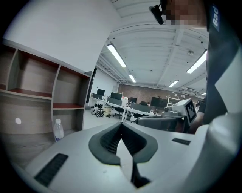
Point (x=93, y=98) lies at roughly 3.324 metres from the camera.
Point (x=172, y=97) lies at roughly 3.519 metres from the camera.
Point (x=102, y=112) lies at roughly 2.604 metres from the camera.
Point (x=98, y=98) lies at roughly 3.086 metres from the camera.
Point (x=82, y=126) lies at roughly 0.433 metres from the camera.
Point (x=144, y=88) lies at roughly 4.580 metres from the camera.
